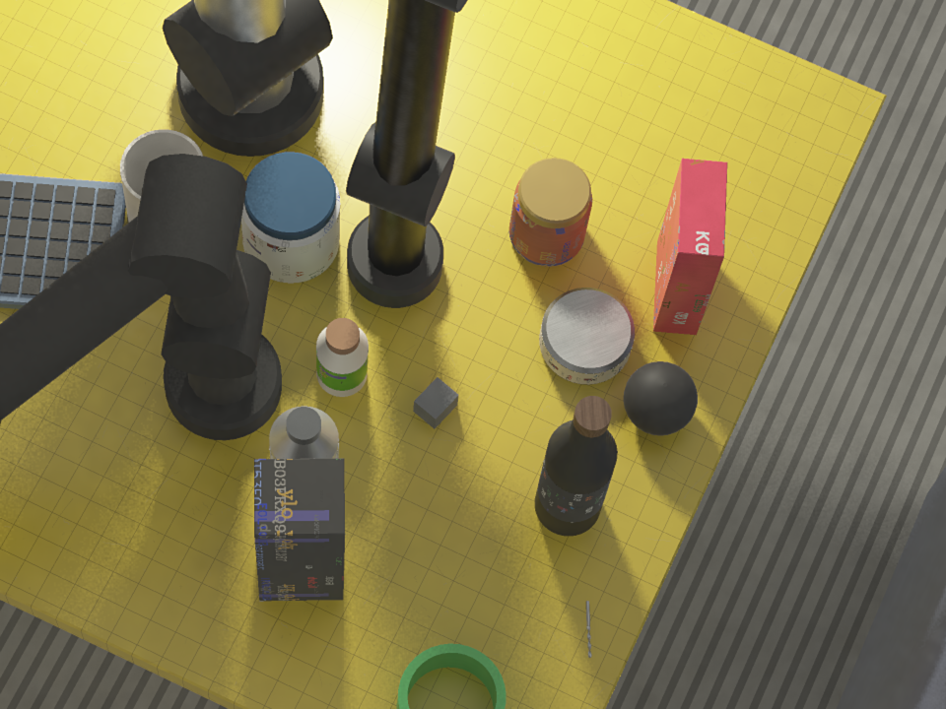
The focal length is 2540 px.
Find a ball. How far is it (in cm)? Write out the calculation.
Position in the image: (660, 398)
Edge pixels: (640, 367), (681, 429)
Span in pixels = sqrt((681 - 640)^2 + (429 - 367)^2) = 74 px
Real span: about 6.6 cm
Distance from the camera = focal length * real span / span in pixels = 2540 * 6.6 / 74 = 226.5 cm
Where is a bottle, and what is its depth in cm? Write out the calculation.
Position in the image: (576, 470)
Edge pixels: (545, 457), (612, 474)
Span in pixels = sqrt((612 - 545)^2 + (474 - 457)^2) = 69 px
Real span: about 5.8 cm
Distance from the camera = focal length * real span / span in pixels = 2540 * 5.8 / 69 = 213.5 cm
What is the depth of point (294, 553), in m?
2.097
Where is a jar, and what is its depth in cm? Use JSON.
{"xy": [292, 217], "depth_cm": 224.7}
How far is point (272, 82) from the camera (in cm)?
228.5
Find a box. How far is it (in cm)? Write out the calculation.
Position in the image: (300, 529)
Edge pixels: (254, 529), (344, 529)
Span in pixels = 344 - 254 = 90 px
Real span: about 7.2 cm
Distance from the camera = focal length * real span / span in pixels = 2540 * 7.2 / 90 = 203.2 cm
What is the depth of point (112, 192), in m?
2.343
